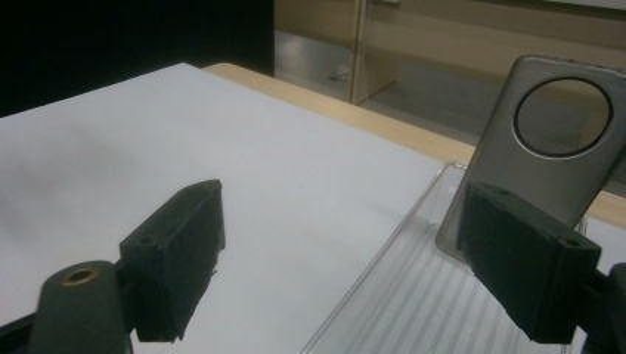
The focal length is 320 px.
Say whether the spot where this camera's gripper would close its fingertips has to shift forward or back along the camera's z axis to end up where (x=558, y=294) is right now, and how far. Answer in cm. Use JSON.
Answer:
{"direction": "back", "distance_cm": 4.6}

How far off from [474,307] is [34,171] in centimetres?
45.5

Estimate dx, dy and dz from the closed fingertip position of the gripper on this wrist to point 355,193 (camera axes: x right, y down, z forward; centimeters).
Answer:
(3.6, 0.8, 22.8)

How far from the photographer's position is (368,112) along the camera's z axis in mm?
536

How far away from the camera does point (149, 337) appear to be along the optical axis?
6.8 cm

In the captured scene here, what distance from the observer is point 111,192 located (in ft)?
1.087

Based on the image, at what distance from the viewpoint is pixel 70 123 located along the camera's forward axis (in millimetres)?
439

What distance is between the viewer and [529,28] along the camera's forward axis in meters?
1.252

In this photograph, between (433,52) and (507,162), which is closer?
(507,162)

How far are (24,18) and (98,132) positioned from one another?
77.8 cm

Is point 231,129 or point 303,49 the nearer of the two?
point 231,129

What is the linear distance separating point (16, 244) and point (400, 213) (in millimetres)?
348

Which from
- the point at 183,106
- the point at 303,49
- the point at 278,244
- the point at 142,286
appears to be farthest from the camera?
the point at 303,49

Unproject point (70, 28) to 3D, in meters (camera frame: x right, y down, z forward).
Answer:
(-0.737, -0.456, 0.968)

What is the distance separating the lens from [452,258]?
0.881ft

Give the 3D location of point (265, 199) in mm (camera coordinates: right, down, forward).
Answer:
(-49, 22, 330)

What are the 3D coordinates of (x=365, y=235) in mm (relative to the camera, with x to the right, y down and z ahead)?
(49, 52, 296)

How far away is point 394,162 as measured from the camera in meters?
0.386

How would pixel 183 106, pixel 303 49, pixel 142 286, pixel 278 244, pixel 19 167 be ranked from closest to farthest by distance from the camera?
pixel 142 286, pixel 278 244, pixel 19 167, pixel 183 106, pixel 303 49

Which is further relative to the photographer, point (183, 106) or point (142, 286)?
point (183, 106)

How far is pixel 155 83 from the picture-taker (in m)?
0.545

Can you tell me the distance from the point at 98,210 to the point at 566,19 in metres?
1.558

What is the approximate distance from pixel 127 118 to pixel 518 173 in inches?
18.70

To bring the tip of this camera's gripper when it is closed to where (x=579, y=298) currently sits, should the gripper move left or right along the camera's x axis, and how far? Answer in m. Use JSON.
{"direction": "right", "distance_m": 0.046}

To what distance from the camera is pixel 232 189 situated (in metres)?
0.341

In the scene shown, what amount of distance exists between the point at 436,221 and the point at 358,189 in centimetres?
8.5

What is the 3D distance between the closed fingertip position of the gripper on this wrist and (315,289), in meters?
0.159
